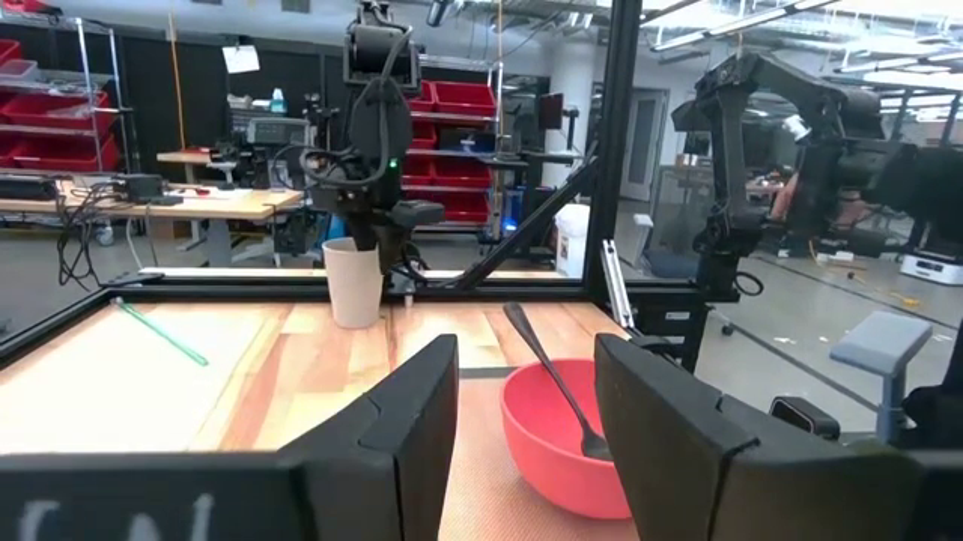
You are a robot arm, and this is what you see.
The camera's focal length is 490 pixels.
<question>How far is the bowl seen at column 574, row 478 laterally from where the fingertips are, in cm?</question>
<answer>right by 4.5</answer>
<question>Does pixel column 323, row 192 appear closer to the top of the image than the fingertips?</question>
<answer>yes</answer>
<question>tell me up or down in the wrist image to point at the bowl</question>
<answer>down</answer>
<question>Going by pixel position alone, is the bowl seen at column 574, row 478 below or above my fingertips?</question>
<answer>below</answer>
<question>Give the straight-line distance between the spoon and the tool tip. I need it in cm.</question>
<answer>33.5</answer>
